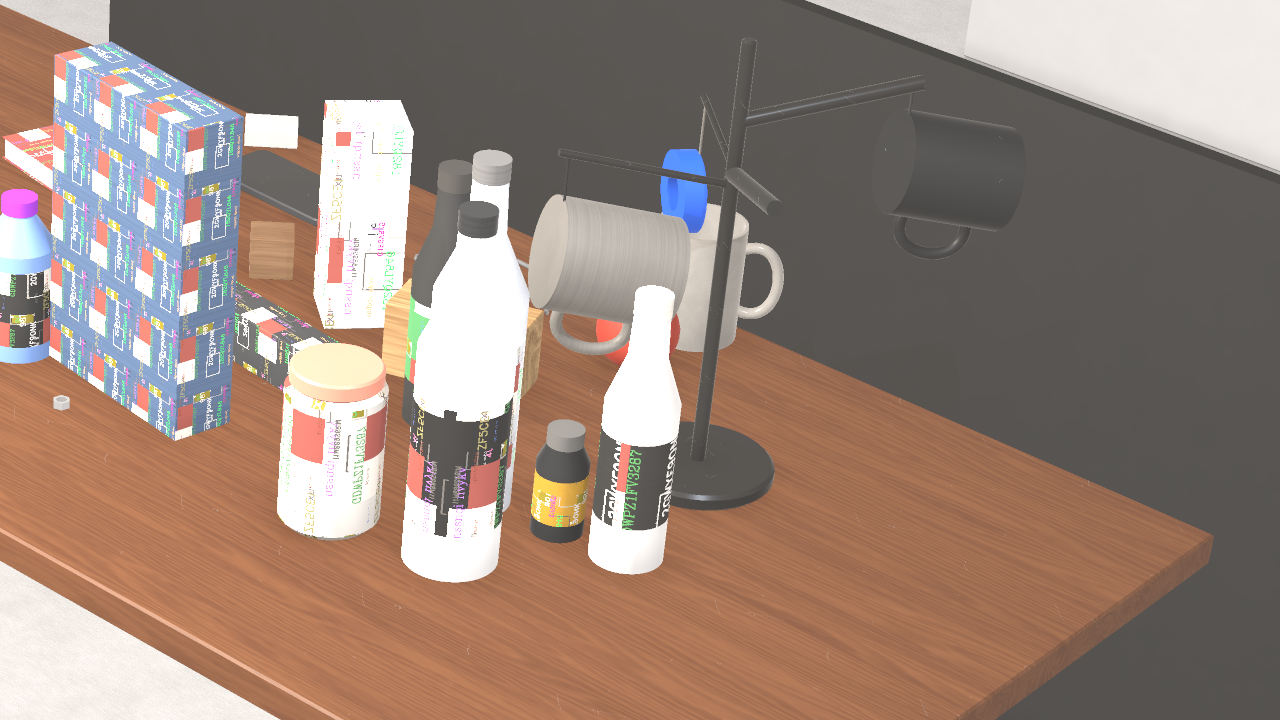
The Euclidean distance from the cube at pixel (271, 250) to the bottle at pixel (24, 279) measures 28 centimetres.
A straight line from the surface at (617, 5) to the box at pixel (361, 211) would be 64 centimetres long.
The range from the camera to the cube at pixel (271, 250) is 290 centimetres.
The z-distance from the camera to the bottle at pixel (24, 279) is 269 centimetres.
Measured from the camera, the box at pixel (361, 211) is 279 centimetres away.
From the viewpoint of this photo, the surface at (642, 411) is 246 centimetres away.
The surface at (617, 5) appears at a camera distance of 334 centimetres.
